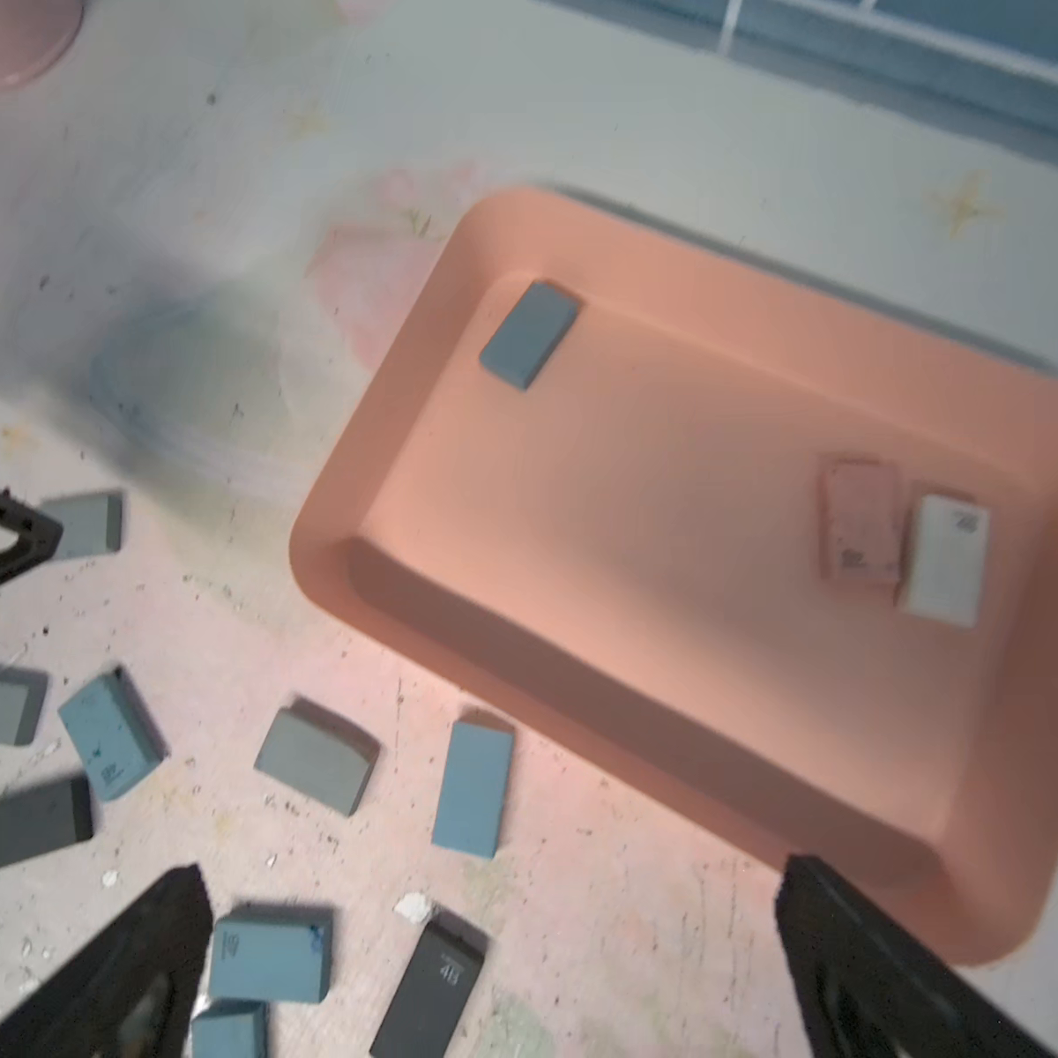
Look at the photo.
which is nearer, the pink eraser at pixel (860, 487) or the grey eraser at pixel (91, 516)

the pink eraser

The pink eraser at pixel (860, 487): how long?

4.8 cm

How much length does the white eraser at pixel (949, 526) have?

4.6 cm

